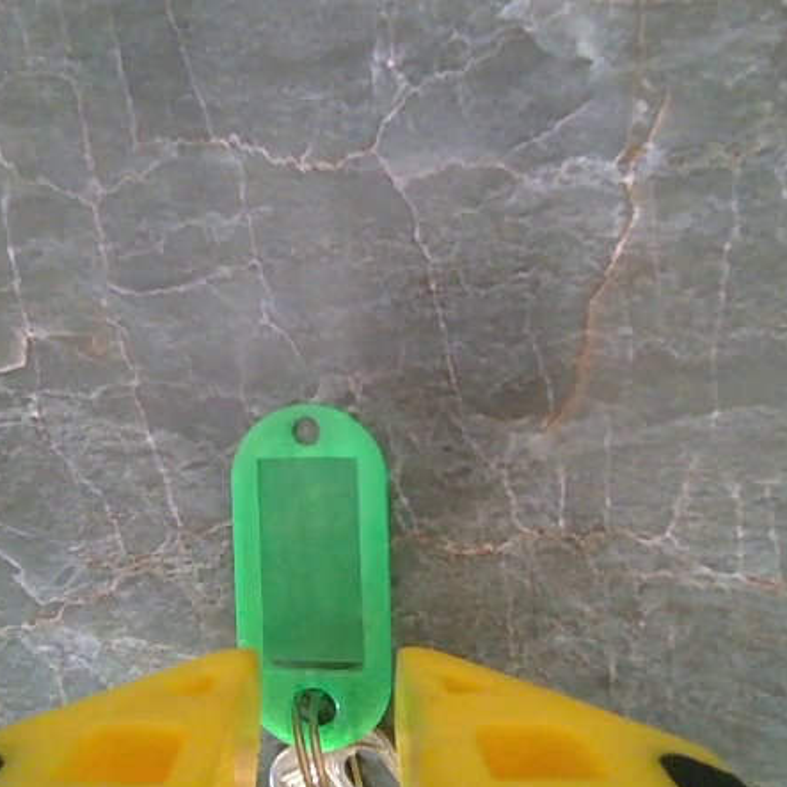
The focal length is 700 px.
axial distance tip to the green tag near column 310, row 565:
1.1 centimeters
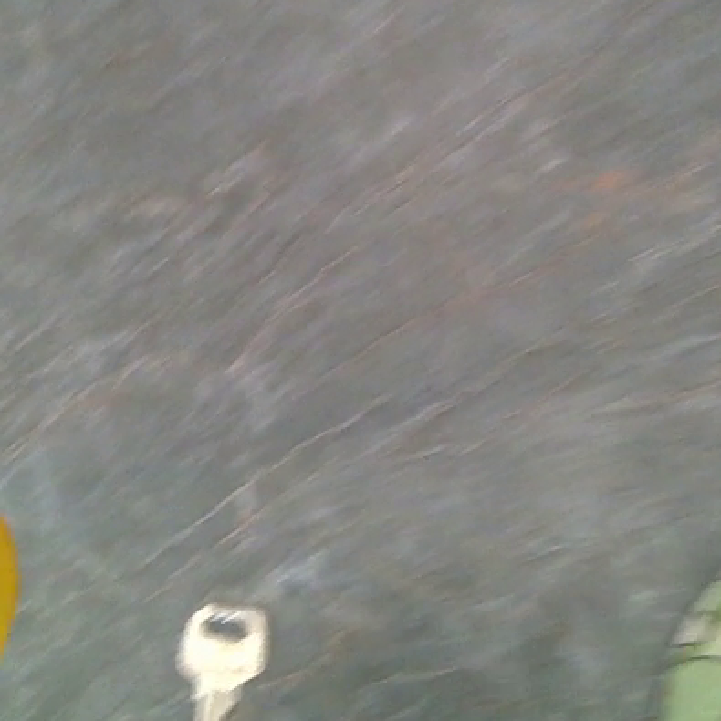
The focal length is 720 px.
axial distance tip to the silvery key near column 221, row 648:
7.9 centimeters
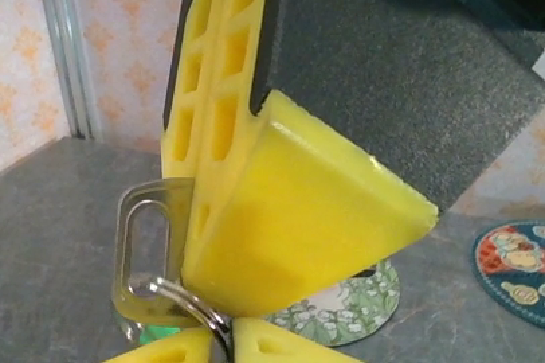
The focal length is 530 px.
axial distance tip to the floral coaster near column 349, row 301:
32.7 centimeters
